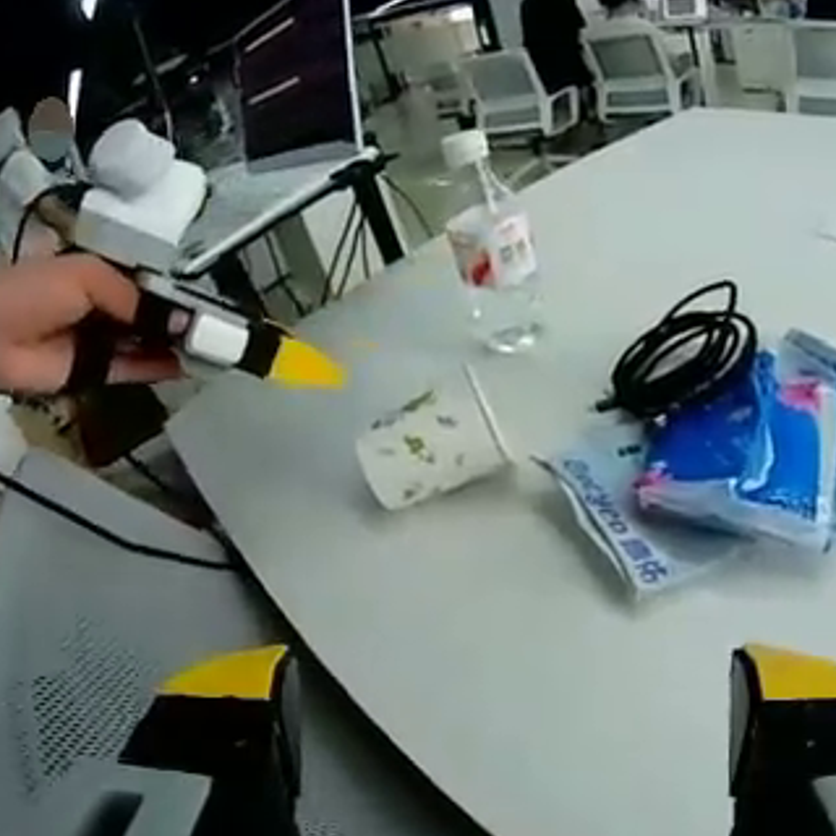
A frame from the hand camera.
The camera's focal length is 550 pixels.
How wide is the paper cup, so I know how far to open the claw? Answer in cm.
5.5 centimeters
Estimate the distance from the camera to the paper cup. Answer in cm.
30.3 centimeters
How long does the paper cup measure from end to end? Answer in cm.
8.2 centimeters
